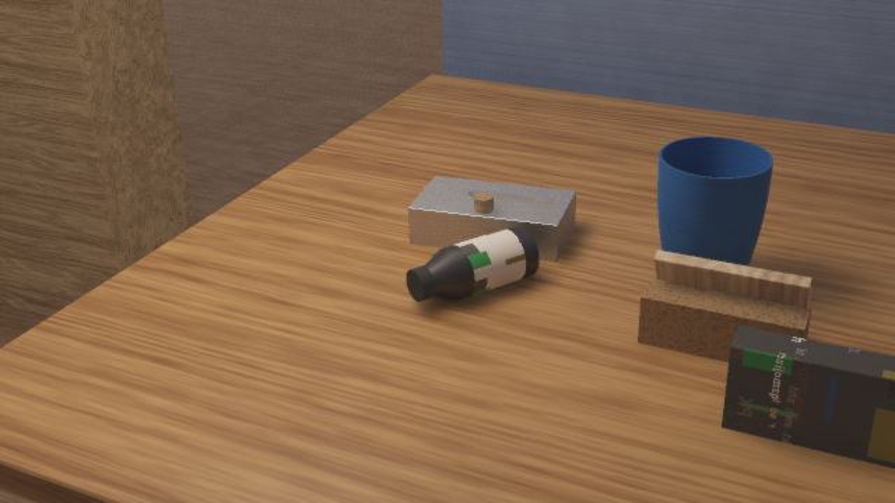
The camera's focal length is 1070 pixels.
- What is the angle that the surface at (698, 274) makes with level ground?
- about 64°
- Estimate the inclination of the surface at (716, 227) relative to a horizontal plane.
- about 85°
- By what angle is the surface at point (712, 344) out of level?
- about 90°
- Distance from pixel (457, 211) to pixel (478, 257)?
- about 105 mm
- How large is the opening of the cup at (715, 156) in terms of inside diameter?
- about 94 mm
